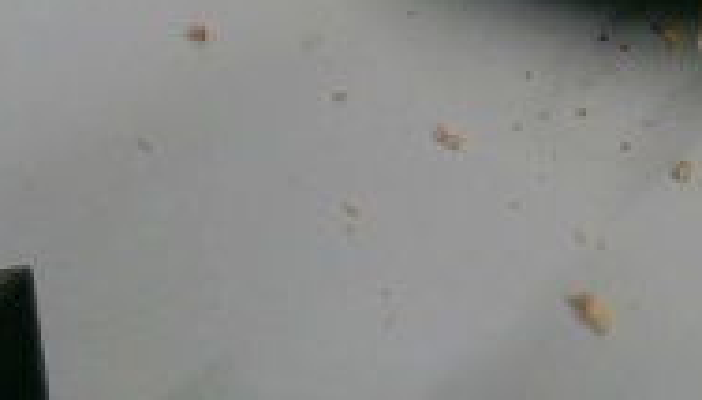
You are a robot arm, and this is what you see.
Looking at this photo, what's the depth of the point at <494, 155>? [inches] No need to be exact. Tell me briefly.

From where the picture was taken, the point at <494, 155> is about 6 in away.

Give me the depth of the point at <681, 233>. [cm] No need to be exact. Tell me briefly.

Seen from the camera, the point at <681, 233> lies at a depth of 15 cm.

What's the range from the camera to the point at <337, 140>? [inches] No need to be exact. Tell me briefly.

From where the picture was taken, the point at <337, 140> is about 6 in away.

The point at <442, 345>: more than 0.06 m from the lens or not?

Yes.

